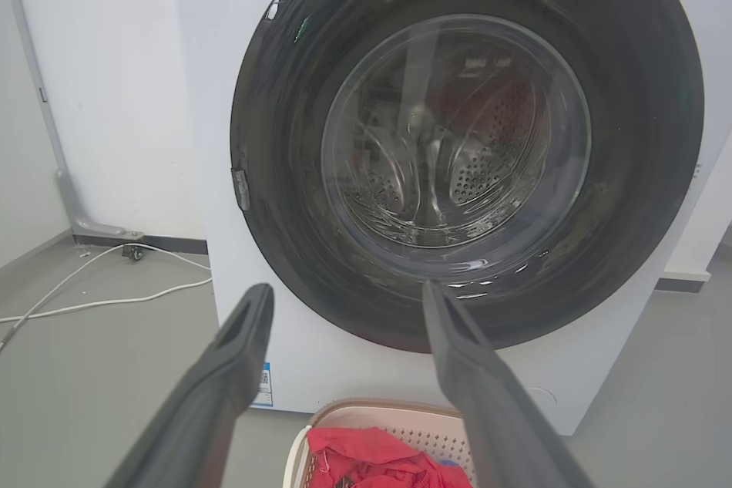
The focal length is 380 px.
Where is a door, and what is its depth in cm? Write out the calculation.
Pixel: (646, 154)
Edges: (232, 176), (691, 176)
Apparent span = 691 - 232 = 459 px
Physical span: about 48.4 cm
Depth = focal length * physical span / apparent span = 380 * 48.4 / 459 = 40.1 cm
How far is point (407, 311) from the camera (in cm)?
49.6
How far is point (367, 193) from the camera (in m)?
0.503
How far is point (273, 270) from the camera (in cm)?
48.3
